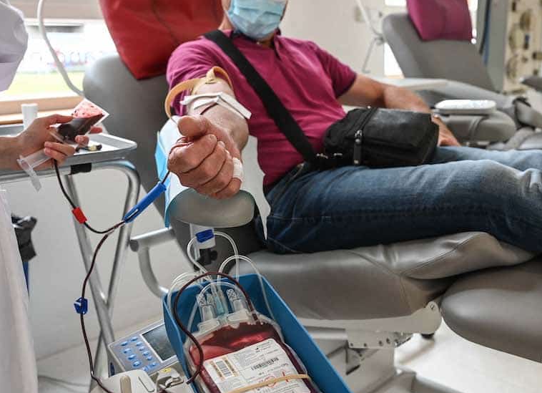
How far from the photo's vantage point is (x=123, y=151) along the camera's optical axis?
114 cm

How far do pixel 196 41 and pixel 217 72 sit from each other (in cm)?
20

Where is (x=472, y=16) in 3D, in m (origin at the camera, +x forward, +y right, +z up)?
(4.01, 1.44, 1.28)

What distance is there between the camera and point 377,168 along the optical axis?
1231 millimetres

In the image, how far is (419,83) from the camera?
2028mm

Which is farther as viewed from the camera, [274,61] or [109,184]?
[109,184]

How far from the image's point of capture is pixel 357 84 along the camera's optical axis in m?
1.80

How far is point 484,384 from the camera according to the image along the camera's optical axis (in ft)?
5.54

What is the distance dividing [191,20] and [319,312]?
97 centimetres

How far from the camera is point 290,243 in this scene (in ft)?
3.77

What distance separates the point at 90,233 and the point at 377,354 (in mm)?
1073

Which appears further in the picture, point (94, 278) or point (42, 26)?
point (42, 26)

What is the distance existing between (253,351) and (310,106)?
0.96 meters

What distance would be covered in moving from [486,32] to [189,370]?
3233mm

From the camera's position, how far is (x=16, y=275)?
29.0 inches

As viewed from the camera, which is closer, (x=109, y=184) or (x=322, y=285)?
(x=322, y=285)

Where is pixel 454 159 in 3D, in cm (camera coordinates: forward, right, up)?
(136, 45, 9)

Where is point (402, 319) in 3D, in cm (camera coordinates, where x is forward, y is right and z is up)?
(100, 24, -22)

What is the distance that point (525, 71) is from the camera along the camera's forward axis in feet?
11.7

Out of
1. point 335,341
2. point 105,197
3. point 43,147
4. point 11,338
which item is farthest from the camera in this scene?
point 105,197

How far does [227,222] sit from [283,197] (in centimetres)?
46

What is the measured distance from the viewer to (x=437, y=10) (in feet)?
8.65

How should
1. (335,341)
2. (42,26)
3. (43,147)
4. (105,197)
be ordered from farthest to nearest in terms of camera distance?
1. (105,197)
2. (42,26)
3. (335,341)
4. (43,147)
